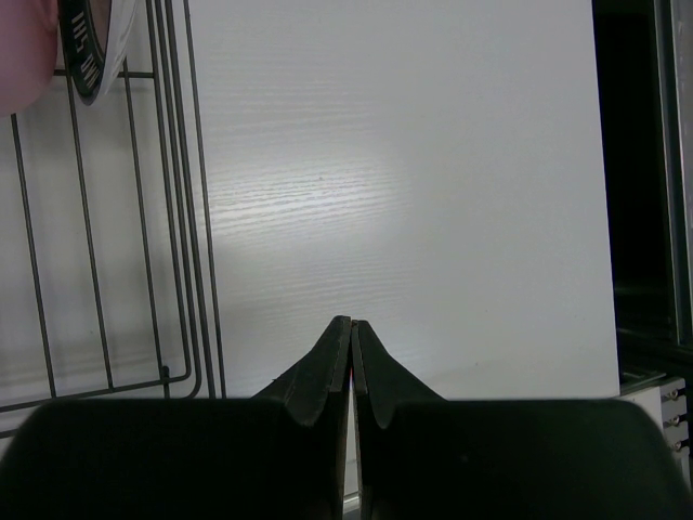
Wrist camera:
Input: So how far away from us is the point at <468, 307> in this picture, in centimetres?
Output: 37.3
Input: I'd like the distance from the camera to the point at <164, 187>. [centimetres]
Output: 28.5
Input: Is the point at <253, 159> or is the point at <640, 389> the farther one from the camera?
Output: point at <640, 389>
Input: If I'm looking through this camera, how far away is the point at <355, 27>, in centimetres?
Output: 32.5
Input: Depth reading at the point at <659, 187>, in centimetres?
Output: 55.9
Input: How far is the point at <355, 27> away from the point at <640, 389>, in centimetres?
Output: 45.8
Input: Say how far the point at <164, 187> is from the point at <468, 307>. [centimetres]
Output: 25.9
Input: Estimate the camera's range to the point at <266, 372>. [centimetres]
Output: 31.5
